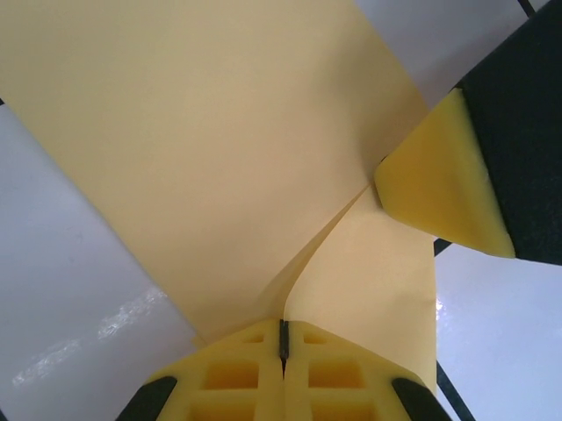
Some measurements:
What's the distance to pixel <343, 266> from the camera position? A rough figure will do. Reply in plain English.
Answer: 101 mm or so.
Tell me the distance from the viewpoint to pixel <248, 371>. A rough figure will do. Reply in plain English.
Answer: Pixel <248, 371> sits about 72 mm away.
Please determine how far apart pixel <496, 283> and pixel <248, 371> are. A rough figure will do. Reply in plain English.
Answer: My estimate is 85 mm.
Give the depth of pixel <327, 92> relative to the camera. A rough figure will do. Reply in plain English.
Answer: Around 104 mm.
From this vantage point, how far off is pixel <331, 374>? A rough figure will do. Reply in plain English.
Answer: Looks like 72 mm.
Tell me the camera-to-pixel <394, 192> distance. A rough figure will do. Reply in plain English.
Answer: I'd say 93 mm.
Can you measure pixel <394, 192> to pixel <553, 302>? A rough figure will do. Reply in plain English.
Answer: About 71 mm, straight-line.
